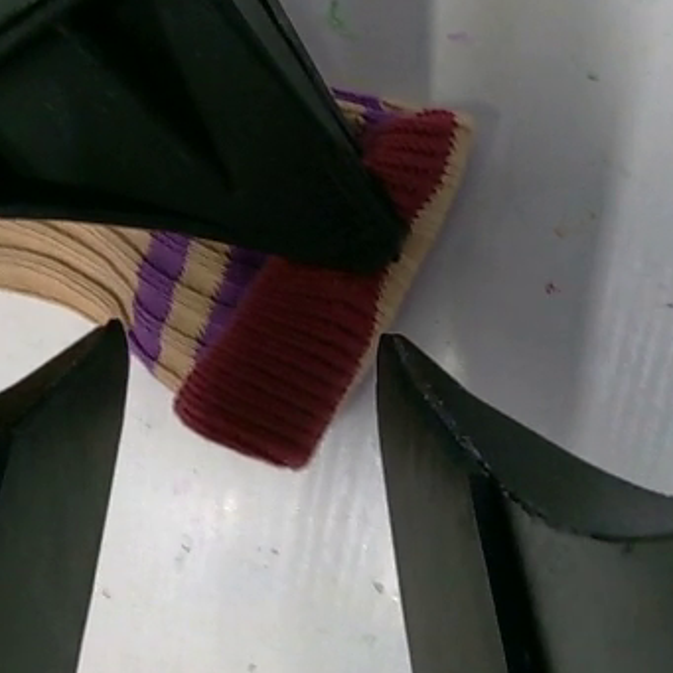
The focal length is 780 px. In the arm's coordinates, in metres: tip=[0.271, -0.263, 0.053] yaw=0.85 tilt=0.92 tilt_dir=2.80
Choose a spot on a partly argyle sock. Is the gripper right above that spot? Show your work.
Partly argyle sock: at (259, 340)
Spot straight below the gripper: (287, 338)
Error right in the image ≈ -0.006 m
Error up in the image ≈ -0.002 m
Image right, in the arm's axes = (cos(yaw), sin(yaw)) = (cos(0.85), sin(0.85)) = (0.660, 0.751)
Image up, in the arm's axes = (-sin(yaw), cos(yaw)) = (-0.751, 0.660)
Move = error right × image right + error up × image up = -0.006 × (0.660, 0.751) + (-0.002) × (-0.751, 0.660) = (-0.002, -0.006) m
Goal = tip + move = (0.271, -0.263) + (-0.002, -0.006) = (0.269, -0.269) m
Distance to move = √((-0.002)² + (-0.006)²) = 0.006 m
Lined up (within 0.02 m)? 0.006 < 0.02, so yes
